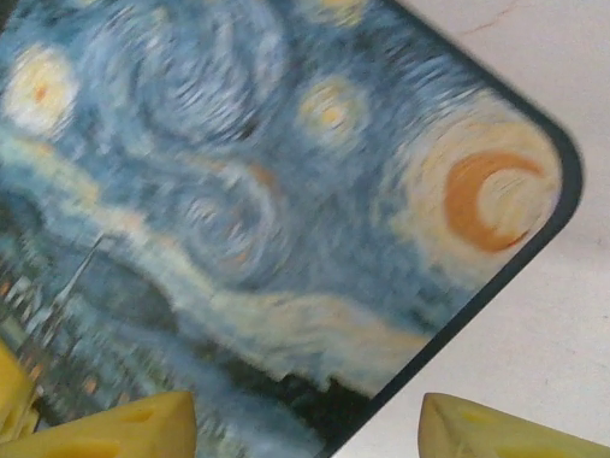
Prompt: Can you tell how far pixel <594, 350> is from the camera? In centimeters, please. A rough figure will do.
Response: Roughly 15 cm

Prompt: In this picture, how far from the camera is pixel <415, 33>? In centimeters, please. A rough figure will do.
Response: Roughly 9 cm

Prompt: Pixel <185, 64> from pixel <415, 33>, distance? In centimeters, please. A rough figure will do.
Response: Roughly 5 cm

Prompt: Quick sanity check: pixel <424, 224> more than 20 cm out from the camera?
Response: No

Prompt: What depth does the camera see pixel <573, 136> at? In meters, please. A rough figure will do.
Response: Roughly 0.16 m

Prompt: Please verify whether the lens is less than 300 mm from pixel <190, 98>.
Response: Yes

